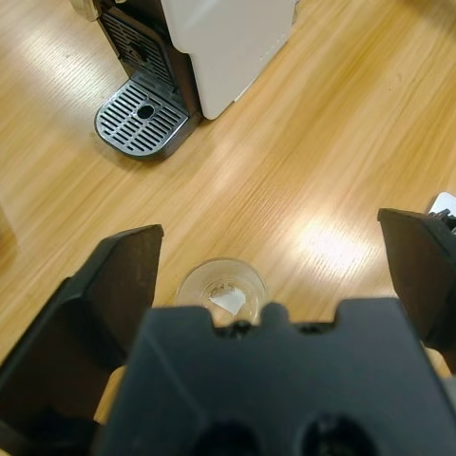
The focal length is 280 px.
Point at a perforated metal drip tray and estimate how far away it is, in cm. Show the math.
Location: (137, 121)
Edges: (105, 103), (169, 142)
Apparent size = sqrt((169 - 105)**2 + (142 - 103)**2) = 75 px
True size ~ 8.4 cm
Depth = focal length * true size / apparent size = 280 * 8.4 / 75 = 31.4 cm
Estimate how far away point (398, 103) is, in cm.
37.2
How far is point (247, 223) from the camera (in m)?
0.317
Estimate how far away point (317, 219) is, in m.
0.325
